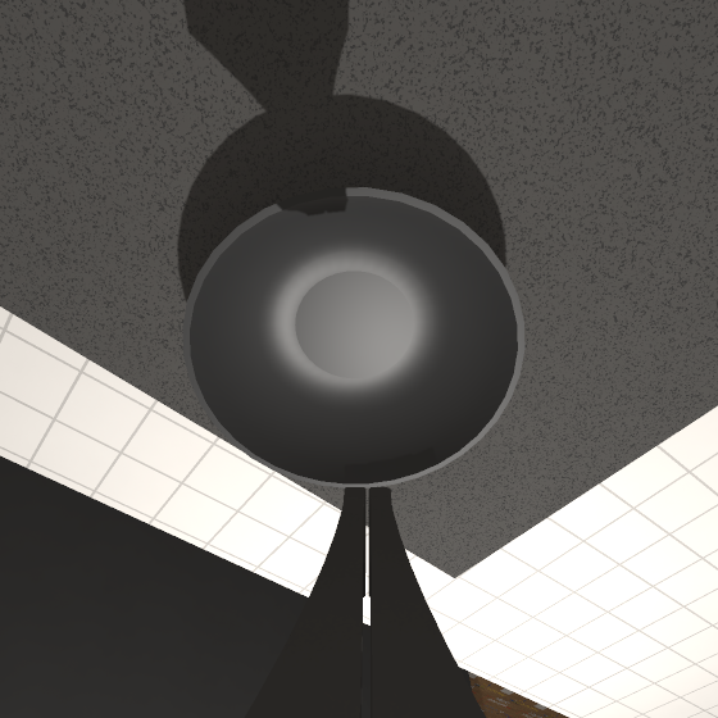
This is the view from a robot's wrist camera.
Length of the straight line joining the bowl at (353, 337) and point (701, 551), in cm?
30.6 cm.
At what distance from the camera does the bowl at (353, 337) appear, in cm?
23.7 cm.
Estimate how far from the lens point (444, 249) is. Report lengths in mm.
196 mm.
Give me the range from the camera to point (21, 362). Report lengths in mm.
249 mm.
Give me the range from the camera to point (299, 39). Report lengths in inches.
7.0 in.
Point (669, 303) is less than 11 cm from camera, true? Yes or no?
No.
